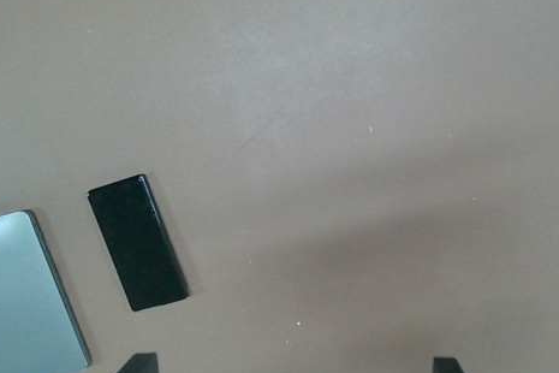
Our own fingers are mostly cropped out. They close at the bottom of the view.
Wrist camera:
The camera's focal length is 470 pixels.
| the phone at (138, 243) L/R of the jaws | left |
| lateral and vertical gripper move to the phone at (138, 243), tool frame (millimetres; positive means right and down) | -215, 40 |
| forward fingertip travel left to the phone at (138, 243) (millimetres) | 390 |
